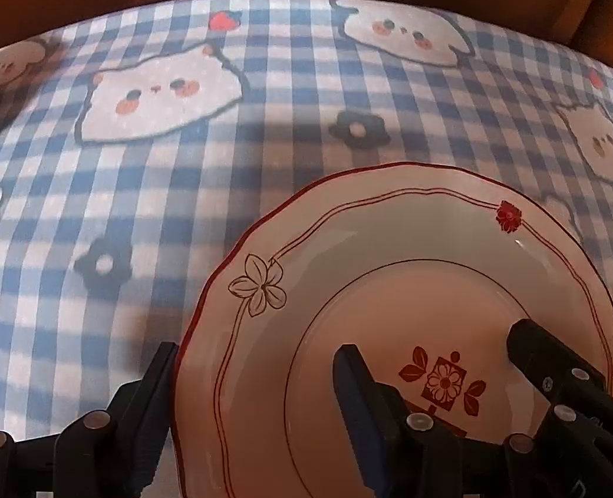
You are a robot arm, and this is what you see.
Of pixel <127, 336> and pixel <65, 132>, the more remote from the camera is pixel <65, 132>.
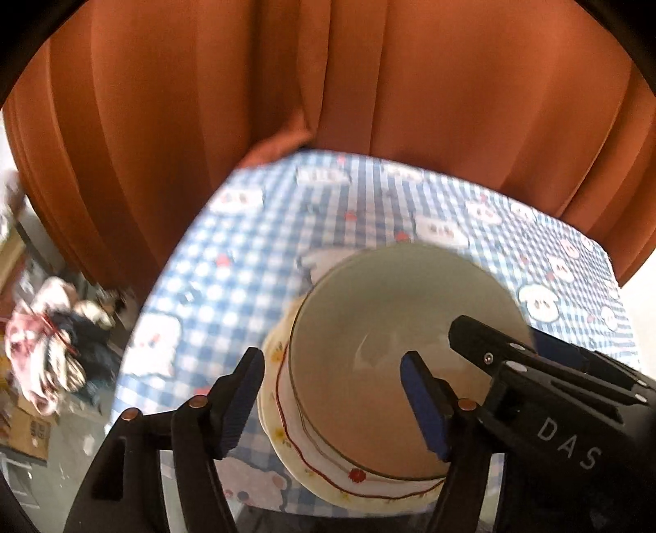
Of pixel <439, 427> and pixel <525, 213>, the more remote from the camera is pixel <525, 213>.
